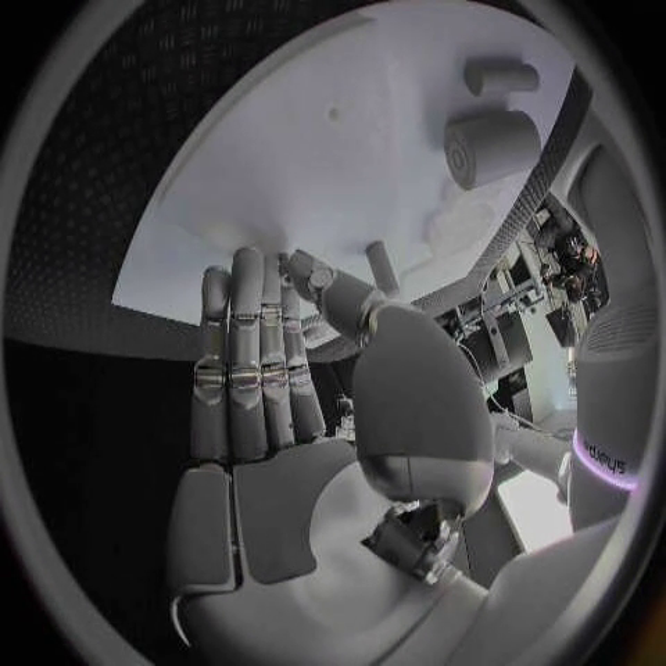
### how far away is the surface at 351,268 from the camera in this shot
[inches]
The camera is separated from the surface at 351,268 by 6.9 inches.

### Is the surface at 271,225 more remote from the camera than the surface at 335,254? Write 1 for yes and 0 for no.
0

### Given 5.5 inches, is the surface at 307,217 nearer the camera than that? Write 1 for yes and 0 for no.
1

